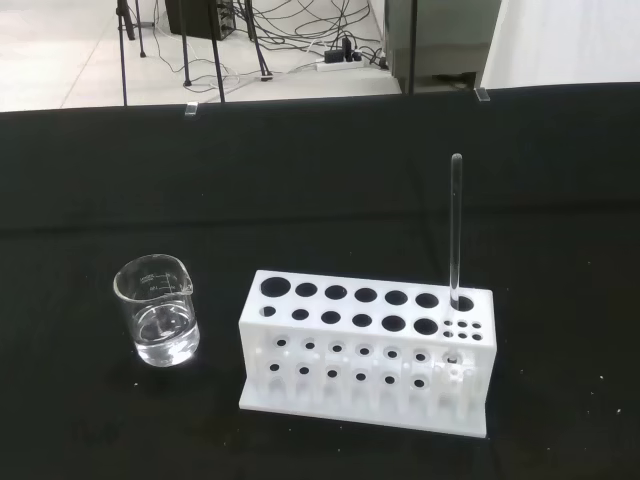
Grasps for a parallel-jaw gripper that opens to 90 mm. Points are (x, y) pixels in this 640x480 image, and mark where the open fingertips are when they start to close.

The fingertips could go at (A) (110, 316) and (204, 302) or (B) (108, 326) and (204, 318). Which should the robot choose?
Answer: A

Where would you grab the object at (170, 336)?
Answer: [[109, 311], [201, 283]]

